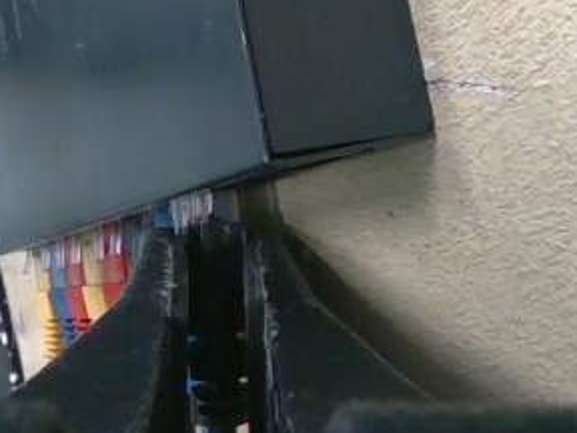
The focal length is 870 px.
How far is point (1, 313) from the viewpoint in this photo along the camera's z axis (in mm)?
355

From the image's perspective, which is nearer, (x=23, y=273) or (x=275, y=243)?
(x=275, y=243)

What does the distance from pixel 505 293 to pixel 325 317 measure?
0.022m

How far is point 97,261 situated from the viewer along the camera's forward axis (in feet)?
0.606

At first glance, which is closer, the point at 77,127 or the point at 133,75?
the point at 133,75

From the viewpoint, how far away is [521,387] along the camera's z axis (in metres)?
0.107

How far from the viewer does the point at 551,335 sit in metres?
0.101

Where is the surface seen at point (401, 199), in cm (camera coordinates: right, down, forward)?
(1.5, -0.2, 12.0)

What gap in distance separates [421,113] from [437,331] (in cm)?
3.0

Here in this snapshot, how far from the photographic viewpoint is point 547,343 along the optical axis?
0.333 feet

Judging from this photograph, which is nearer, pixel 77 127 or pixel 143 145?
pixel 143 145

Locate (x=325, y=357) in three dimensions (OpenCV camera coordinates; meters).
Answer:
(0.004, 0.014, 0.090)

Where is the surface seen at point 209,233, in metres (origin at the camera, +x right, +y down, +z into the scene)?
(-0.013, 0.002, 0.136)

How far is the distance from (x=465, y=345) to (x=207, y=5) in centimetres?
5.4

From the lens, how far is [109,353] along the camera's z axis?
0.090 meters

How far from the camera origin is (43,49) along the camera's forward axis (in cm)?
16.8

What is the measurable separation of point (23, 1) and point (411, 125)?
10.4 centimetres

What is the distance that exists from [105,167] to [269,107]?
0.055 meters

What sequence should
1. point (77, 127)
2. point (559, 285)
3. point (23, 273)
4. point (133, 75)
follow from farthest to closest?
point (23, 273) > point (77, 127) > point (133, 75) > point (559, 285)

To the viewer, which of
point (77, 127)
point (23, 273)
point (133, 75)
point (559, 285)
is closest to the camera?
point (559, 285)

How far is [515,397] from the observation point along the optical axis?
0.108 m

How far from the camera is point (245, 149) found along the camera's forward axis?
4.05 inches
